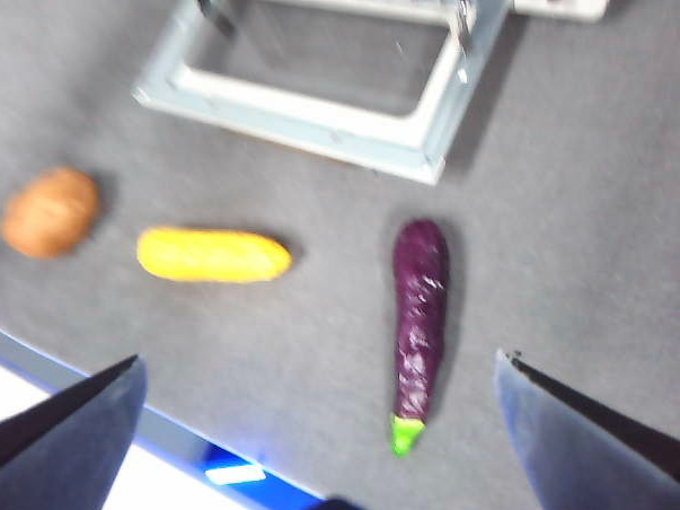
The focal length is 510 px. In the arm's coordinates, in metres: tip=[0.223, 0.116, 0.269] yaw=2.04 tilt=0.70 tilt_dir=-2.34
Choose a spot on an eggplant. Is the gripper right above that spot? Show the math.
Eggplant: pixel (420, 322)
Where the gripper would land: (418, 402)
Gap right in the image ≈ 0.006 m
Gap up in the image ≈ 0.054 m
Image right, in the arm's axes = (cos(yaw), sin(yaw)) = (cos(2.04), sin(2.04)) = (-0.452, 0.892)
Image up, in the arm's axes = (-sin(yaw), cos(yaw)) = (-0.892, -0.452)
Move = gap right × image right + gap up × image up = 0.006 × (-0.452, 0.892) + 0.054 × (-0.892, -0.452) = (-0.051, -0.019) m
New position = tip + move = (0.223, 0.116) + (-0.051, -0.019) = (0.172, 0.097) m
Length of the move = √((-0.051)² + (-0.019)²) = 0.054 m
Lined up (within 0.02 m)? 0.054 ≥ 0.02, so no
